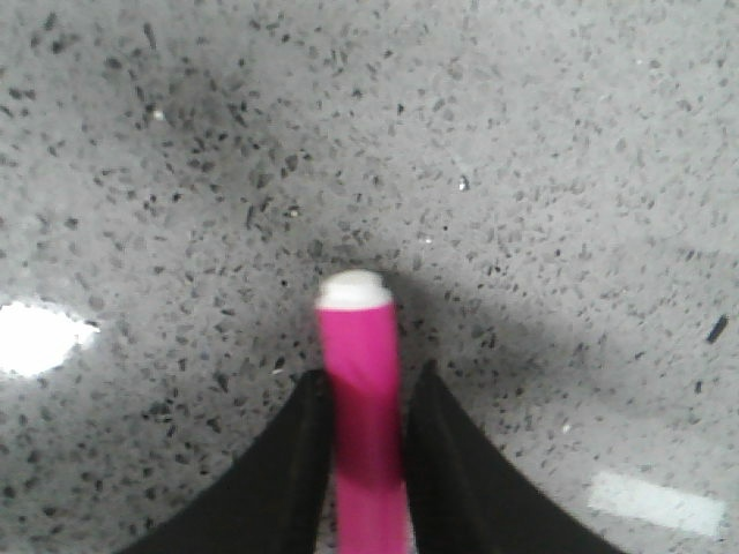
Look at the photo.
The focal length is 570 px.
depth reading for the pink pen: 10.0 centimeters
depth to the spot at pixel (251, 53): 9.8 centimeters
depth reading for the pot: Not visible
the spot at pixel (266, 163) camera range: 10.1 centimeters
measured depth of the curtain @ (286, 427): Not in this picture
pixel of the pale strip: (654, 506)
